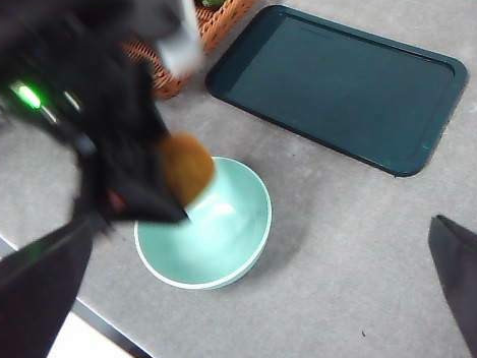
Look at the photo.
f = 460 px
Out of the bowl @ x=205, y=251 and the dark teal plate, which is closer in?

The bowl

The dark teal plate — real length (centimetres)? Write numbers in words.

Twenty-seven centimetres

